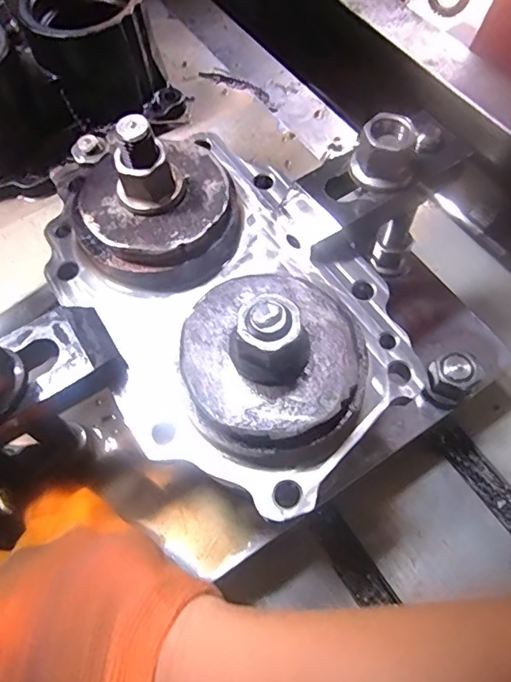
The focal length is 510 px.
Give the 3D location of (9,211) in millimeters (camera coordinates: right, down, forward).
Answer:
(-180, -95, 374)

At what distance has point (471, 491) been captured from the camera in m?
0.319

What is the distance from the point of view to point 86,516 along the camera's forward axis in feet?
0.683

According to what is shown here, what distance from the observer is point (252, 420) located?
0.193m

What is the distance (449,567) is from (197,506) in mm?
155

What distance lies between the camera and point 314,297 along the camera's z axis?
0.716 feet

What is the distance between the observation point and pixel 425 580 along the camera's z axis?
0.299 m

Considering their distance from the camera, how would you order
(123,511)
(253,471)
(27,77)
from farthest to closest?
(27,77) > (123,511) > (253,471)

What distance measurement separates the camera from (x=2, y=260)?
0.366 m

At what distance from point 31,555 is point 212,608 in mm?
71

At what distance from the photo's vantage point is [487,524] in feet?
1.017

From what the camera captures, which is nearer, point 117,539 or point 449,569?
point 117,539

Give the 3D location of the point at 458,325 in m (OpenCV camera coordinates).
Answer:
(0.129, -0.010, 0.324)

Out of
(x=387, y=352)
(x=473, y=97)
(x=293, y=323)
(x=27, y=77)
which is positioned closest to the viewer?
(x=293, y=323)

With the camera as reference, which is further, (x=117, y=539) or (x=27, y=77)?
(x=27, y=77)

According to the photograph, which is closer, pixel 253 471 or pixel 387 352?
pixel 253 471

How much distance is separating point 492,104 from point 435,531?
0.482 metres

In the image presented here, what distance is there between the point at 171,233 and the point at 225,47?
0.386 metres

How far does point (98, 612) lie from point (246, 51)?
0.523 metres

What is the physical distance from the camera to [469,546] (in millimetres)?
306

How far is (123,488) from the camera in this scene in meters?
0.282

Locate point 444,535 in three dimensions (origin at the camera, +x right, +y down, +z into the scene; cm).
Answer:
(11.5, 11.8, 31.0)
